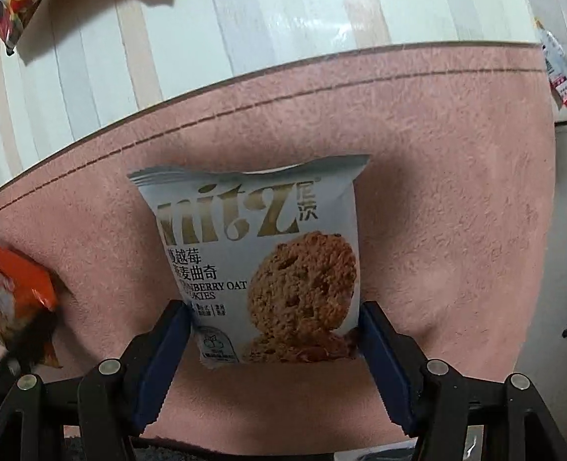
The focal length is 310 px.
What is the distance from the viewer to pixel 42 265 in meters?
0.13

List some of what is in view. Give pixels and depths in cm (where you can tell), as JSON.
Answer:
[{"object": "pink mat", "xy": [448, 167], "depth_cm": 9.7}, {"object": "small sachet", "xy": [565, 68]}]

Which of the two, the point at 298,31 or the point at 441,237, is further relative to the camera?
the point at 441,237

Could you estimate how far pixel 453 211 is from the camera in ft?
0.34

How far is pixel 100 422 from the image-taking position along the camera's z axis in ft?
0.15

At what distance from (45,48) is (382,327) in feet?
0.57

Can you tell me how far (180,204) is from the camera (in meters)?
0.09

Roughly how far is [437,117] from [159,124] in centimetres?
9.5

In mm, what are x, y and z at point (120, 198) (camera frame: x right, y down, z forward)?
(-66, -13, 111)

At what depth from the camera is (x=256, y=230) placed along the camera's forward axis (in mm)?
92

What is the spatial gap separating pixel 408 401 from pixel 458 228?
7.3 centimetres

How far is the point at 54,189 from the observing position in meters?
0.11

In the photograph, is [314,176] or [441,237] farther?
[441,237]

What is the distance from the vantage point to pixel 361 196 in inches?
4.10

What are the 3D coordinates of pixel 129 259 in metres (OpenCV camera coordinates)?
(-0.068, 0.013, 0.124)

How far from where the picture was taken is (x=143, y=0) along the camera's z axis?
7.7cm

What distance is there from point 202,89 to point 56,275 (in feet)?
0.42
